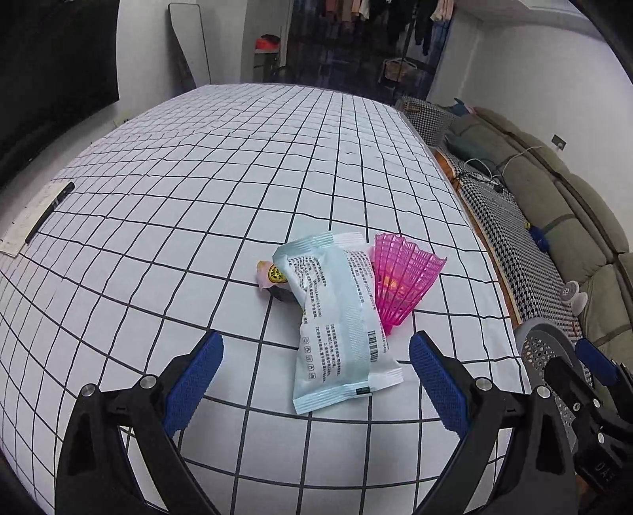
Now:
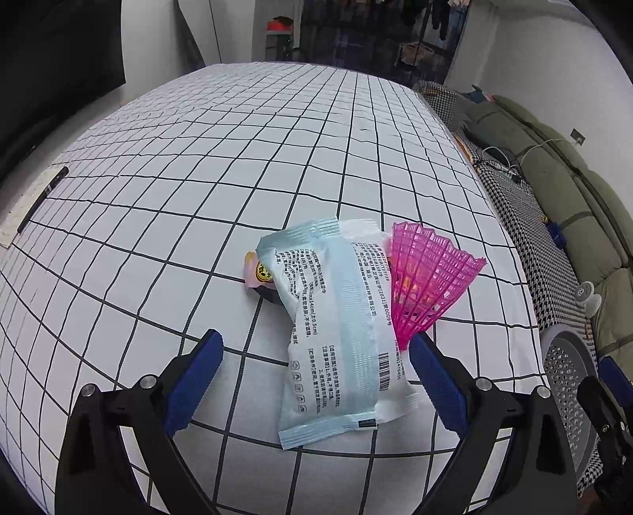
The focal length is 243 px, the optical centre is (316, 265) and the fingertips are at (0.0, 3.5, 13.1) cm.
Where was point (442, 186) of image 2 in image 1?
[420, 201]
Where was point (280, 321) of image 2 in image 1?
[288, 315]
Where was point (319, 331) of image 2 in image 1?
[323, 314]
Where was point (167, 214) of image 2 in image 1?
[182, 230]
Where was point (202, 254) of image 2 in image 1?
[218, 264]
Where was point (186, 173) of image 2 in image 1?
[195, 194]
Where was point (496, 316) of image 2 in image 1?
[469, 309]
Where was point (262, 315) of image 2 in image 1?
[273, 311]
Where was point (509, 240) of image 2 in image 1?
[482, 245]
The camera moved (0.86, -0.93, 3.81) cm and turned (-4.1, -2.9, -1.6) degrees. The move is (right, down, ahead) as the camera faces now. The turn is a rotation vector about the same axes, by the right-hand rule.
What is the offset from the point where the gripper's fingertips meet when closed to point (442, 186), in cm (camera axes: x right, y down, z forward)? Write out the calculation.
In image 1: (420, 201)
Lens distortion: too large to triangulate
Estimated depth ≈ 25.7 cm
Right of the camera ≈ 15.3 cm
Down from the camera ≈ -9.6 cm
From the fingertips = (right, down, depth) - fingertips = (15.3, -9.6, 25.7) - (0.0, 3.5, 13.1) = (15.3, -13.1, 12.6) cm
Between the fingers? no
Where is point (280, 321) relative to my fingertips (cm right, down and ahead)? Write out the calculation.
In image 1: (288, 315)
Lens distortion: small
Corrected for the turn = (288, 315) rotated by (4.1, 2.9, 1.6) degrees = (300, 296)
Parallax in y = 296 - 321 = -25 px
Pixels from centre = 296 - 265 = 31 px
Depth = (focal length * move down - pixels from centre * move ahead) / parallax = (243 * (-0.93) - 31 * 3.81) / (-25) = (-225.99 - 118.11) / (-25) = -344.1 / (-25) = 13.8 cm
Right of the camera = (x - centre x) * depth / focal length = (280 - 316) * 13.8 / 243 = -2.0 cm
Down from the camera = (y - centre y) * depth / focal length = (321 - 265) * 13.8 / 243 = 3.2 cm
From the fingertips = (right, down, depth) - fingertips = (-2.0, 3.2, 13.8) - (0.0, 3.5, 13.1) = (-2.0, -0.3, 0.7) cm
Between the fingers? maybe
